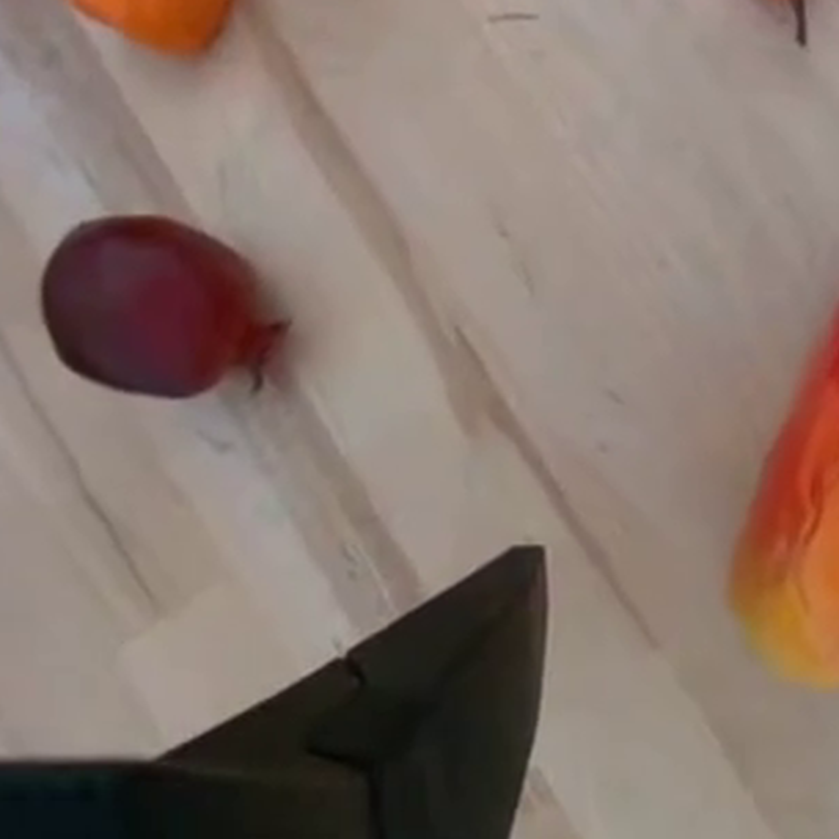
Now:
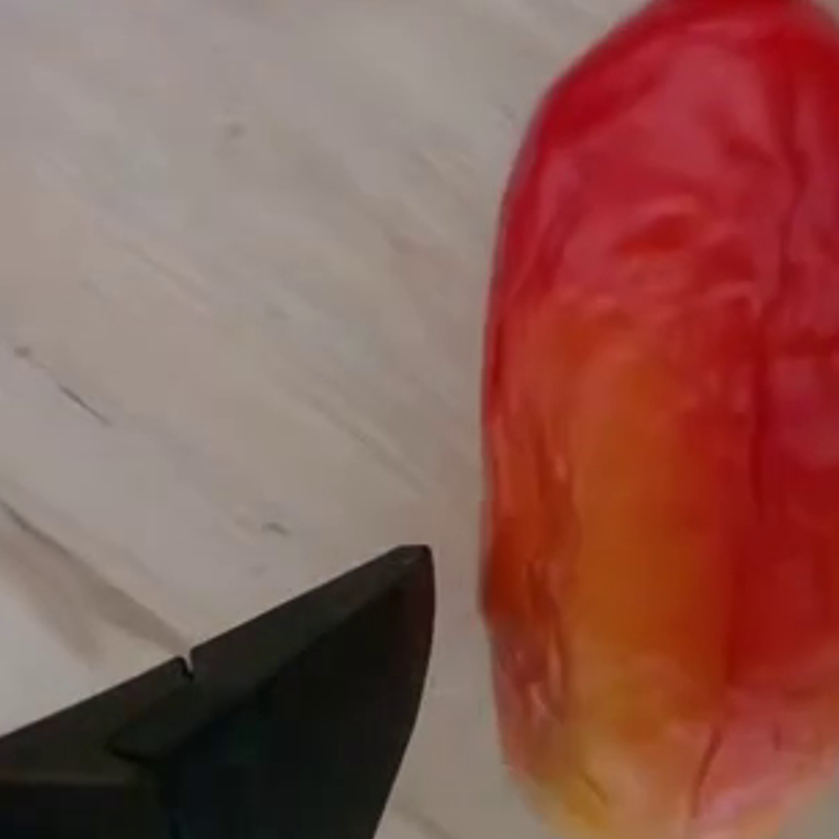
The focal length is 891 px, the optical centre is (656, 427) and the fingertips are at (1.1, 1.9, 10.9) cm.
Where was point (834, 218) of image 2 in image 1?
out of view
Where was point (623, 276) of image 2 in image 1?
out of view
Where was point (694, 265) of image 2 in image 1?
out of view
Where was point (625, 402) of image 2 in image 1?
out of view
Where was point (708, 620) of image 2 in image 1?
out of view
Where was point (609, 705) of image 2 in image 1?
[831, 557]
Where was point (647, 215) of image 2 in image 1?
out of view
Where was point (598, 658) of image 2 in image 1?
[837, 529]
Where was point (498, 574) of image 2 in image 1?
[790, 467]
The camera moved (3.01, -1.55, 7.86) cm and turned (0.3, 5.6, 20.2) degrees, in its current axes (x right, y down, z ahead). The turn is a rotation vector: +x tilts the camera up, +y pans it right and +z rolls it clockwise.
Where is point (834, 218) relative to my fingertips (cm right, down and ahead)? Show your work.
Same point in image 1: out of view, so can't triangulate
Estimated depth ≈ 9.5 cm
Right of the camera = (x − centre x) × depth ÷ focal length = (834 − 656) × 9.5 ÷ 891 = 1.9 cm
Down from the camera = (y − centre y) × depth ÷ focal length = (218 − 427) × 9.5 ÷ 891 = -2.2 cm
From the fingertips = (right, down, depth) − fingertips = (1.9, -2.2, 9.5) − (1.1, 1.9, 10.9) = (0.8, -4.1, -1.4) cm
Is that point where the fingertips would close? no
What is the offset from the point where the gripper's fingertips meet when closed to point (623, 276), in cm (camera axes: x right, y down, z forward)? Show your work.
Same point in image 1: out of view, so can't triangulate
Estimated depth ≈ 9.4 cm
Right of the camera = (x − centre x) × depth ÷ focal length = (623 − 656) × 9.4 ÷ 891 = -0.3 cm
Down from the camera = (y − centre y) × depth ÷ focal length = (276 − 427) × 9.4 ÷ 891 = -1.6 cm
From the fingertips = (right, down, depth) − fingertips = (-0.3, -1.6, 9.4) − (1.1, 1.9, 10.9) = (-1.4, -3.5, -1.5) cm
Is that point where the fingertips would close? no
